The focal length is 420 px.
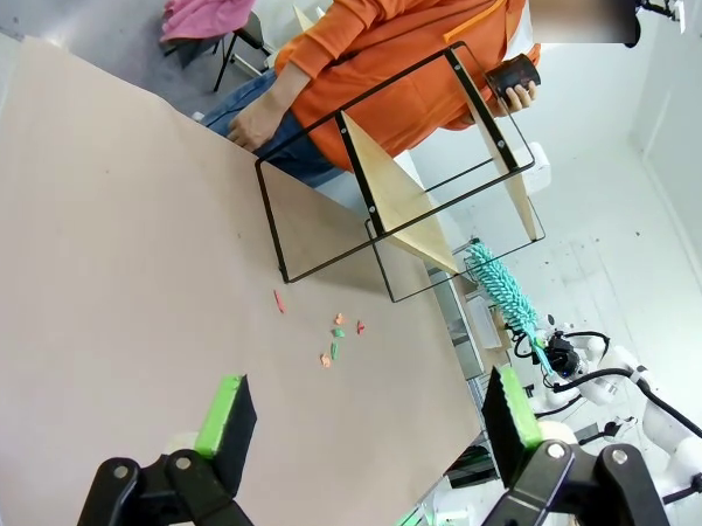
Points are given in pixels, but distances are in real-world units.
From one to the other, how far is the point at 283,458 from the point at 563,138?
3.920 meters

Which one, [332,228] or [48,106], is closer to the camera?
[48,106]

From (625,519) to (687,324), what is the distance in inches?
157.93

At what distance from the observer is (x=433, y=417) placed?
851 millimetres

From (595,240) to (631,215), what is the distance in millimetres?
451

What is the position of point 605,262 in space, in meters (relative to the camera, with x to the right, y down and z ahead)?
(2.398, -0.023, 3.481)

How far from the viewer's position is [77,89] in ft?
1.211

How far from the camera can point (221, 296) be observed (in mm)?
455

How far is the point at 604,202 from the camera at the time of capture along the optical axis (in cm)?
362.4

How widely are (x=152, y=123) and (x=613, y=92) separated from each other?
3.694 meters

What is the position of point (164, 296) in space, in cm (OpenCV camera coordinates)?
(-18.0, 3.1, 37.9)

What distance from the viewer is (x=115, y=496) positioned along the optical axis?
0.249 feet

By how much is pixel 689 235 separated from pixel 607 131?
126.6 centimetres

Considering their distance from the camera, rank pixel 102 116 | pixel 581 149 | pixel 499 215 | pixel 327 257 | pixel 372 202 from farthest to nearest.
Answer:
pixel 499 215 > pixel 581 149 > pixel 327 257 > pixel 372 202 > pixel 102 116

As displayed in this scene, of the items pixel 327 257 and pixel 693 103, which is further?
pixel 693 103

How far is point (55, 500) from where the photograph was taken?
0.637ft

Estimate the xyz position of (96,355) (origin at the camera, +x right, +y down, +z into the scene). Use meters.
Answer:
(-0.200, 0.071, 0.283)

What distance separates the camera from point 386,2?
0.616 metres

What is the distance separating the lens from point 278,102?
67.6cm

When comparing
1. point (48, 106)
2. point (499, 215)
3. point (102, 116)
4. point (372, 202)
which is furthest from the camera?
point (499, 215)

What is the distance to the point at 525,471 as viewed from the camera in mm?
82

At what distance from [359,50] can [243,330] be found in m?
0.538

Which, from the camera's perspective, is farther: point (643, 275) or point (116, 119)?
point (643, 275)
